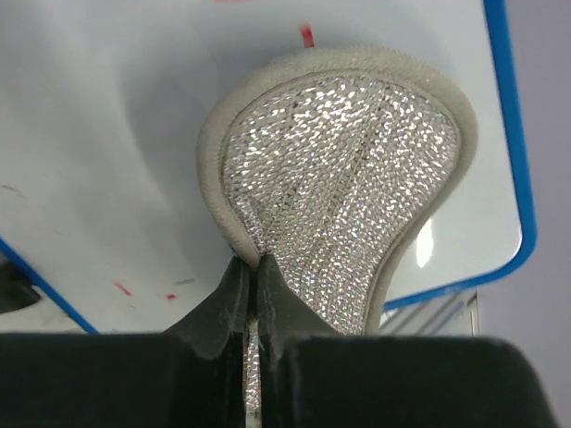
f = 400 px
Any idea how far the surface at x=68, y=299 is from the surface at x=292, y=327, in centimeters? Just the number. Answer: 15
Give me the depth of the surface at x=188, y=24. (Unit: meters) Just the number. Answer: 0.12
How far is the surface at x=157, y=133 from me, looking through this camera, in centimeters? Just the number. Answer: 14
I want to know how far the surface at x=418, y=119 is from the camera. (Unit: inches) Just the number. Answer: 5
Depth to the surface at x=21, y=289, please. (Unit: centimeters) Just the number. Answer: 17
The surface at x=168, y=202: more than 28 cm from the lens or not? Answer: no
